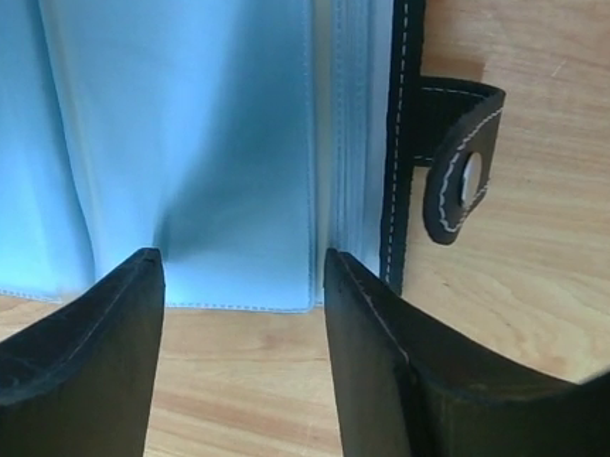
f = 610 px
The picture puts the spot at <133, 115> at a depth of 0.135 m.
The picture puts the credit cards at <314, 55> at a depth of 0.127 m.
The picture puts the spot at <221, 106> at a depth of 0.133 m.
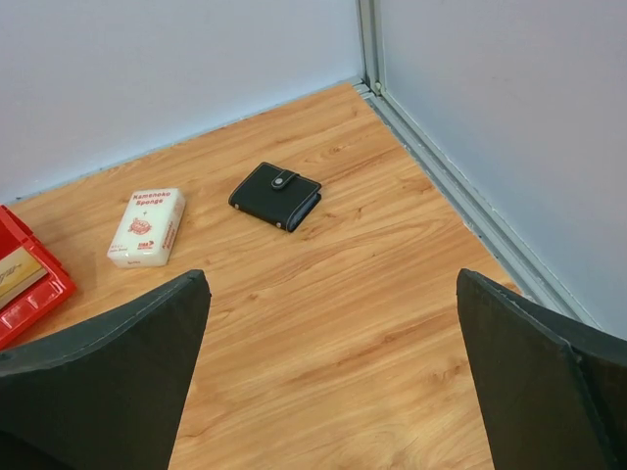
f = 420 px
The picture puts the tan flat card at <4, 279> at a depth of 0.542 m.
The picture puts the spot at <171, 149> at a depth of 0.680 m.
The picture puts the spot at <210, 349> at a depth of 0.449 m.
